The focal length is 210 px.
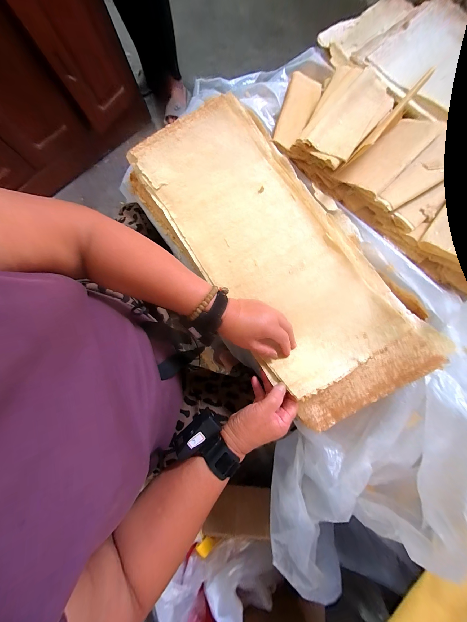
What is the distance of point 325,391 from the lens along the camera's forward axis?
1.275ft

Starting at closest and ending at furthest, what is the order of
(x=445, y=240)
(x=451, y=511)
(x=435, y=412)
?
(x=451, y=511) → (x=435, y=412) → (x=445, y=240)

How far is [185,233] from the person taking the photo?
0.460 meters

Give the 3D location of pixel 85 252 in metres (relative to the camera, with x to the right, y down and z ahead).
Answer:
(-0.179, -0.070, 0.254)

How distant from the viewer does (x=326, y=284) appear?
1.404 ft

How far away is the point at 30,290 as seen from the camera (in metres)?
0.180

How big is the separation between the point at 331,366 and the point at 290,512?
277 mm

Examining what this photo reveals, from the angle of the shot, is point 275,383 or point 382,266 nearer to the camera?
point 275,383

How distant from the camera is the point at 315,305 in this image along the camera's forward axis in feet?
1.373

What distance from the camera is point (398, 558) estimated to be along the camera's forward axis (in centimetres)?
40.1

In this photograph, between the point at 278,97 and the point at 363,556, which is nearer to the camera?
the point at 363,556

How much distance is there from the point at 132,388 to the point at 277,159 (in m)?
0.548

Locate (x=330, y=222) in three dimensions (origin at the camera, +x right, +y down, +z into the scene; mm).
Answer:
(209, -191, 454)

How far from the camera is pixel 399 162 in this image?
1.521ft

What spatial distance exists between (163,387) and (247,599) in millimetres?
770

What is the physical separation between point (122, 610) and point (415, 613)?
1.381ft

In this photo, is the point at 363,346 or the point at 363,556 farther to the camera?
the point at 363,556

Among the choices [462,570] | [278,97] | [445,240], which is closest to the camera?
[462,570]

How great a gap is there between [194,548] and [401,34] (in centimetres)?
147.2

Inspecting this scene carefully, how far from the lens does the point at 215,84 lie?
0.658 meters

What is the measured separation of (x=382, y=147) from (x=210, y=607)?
1.164m

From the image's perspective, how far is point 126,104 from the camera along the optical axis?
1016 millimetres

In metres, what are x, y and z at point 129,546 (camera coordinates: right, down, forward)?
(-0.123, 0.278, 0.248)
